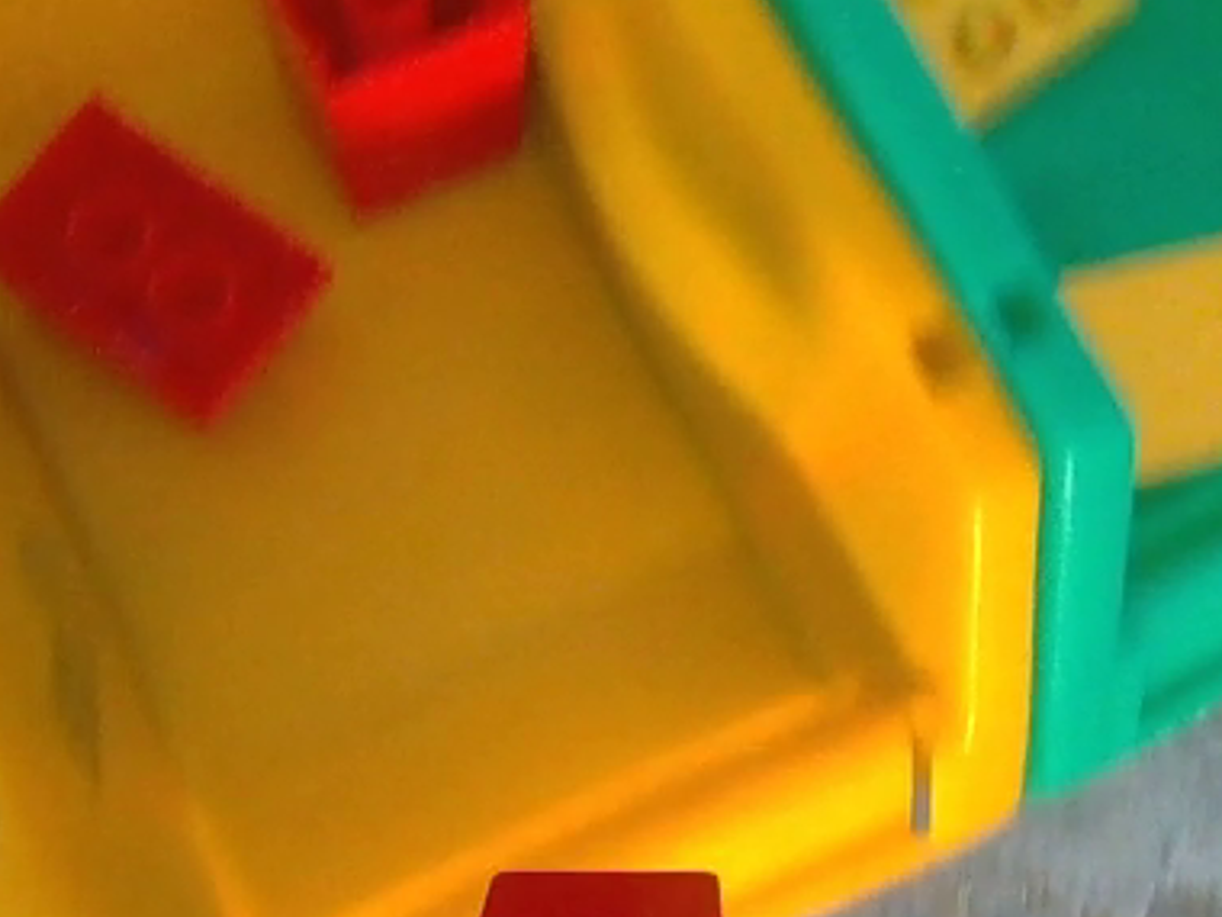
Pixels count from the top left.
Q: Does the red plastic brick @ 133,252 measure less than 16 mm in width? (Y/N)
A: N
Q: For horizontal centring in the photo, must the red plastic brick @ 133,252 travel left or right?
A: Right
